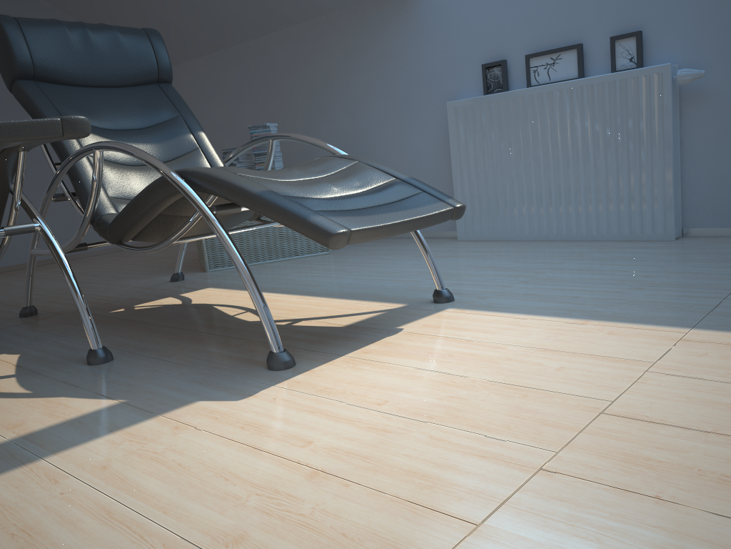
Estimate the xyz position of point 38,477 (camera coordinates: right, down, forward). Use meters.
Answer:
(-0.60, 0.38, 1.17)

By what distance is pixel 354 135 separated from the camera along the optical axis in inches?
168

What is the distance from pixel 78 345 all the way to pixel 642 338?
1775 millimetres

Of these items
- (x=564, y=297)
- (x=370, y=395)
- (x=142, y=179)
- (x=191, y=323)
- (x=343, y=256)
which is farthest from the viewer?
(x=343, y=256)

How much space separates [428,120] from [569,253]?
137 cm

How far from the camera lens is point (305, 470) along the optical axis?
1.09 m

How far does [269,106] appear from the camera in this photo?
4.77 m

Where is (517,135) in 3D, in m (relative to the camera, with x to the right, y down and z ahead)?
(0.80, -0.74, 3.36)

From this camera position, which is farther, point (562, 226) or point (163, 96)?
point (562, 226)

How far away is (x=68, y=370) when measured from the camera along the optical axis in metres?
1.87

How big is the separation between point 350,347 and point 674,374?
828 millimetres

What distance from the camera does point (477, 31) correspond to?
353 centimetres

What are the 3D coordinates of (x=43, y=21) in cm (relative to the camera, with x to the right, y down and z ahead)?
(-134, -105, 263)

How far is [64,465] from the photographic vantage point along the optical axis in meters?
1.21

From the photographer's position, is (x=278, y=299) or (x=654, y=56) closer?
(x=278, y=299)

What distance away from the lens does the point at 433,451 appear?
3.63 ft

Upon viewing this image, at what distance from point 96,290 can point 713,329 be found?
2.89 meters

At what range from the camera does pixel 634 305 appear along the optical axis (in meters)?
1.91

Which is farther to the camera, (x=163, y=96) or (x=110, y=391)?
(x=163, y=96)

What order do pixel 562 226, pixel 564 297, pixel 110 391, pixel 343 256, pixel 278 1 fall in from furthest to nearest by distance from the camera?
pixel 278 1
pixel 343 256
pixel 562 226
pixel 564 297
pixel 110 391

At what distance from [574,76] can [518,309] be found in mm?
1706

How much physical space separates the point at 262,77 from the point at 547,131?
94.6 inches

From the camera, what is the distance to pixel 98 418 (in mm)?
1447
